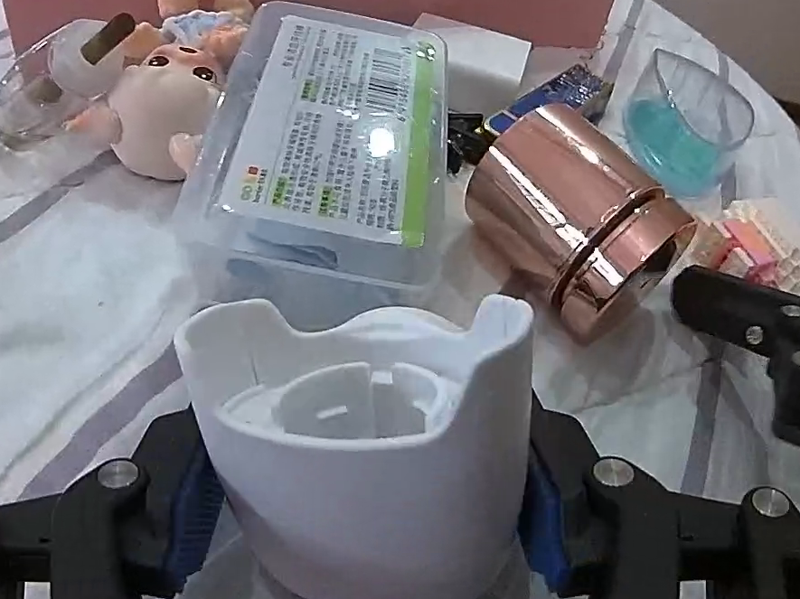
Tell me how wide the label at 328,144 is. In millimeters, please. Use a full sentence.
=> Measured across, the label at 328,144 comes to 44 millimeters.
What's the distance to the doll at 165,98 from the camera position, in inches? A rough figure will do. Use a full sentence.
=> The depth of the doll at 165,98 is 6 inches.
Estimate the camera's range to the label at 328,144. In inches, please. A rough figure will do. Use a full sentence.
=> In this image, the depth of the label at 328,144 is roughly 5 inches.
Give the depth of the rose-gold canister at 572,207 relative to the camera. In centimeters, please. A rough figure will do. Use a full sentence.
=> Relative to the camera, the rose-gold canister at 572,207 sits at a depth of 13 centimeters.
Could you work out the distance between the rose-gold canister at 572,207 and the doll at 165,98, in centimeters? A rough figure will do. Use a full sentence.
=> The estimated distance from the doll at 165,98 to the rose-gold canister at 572,207 is 11 centimeters.
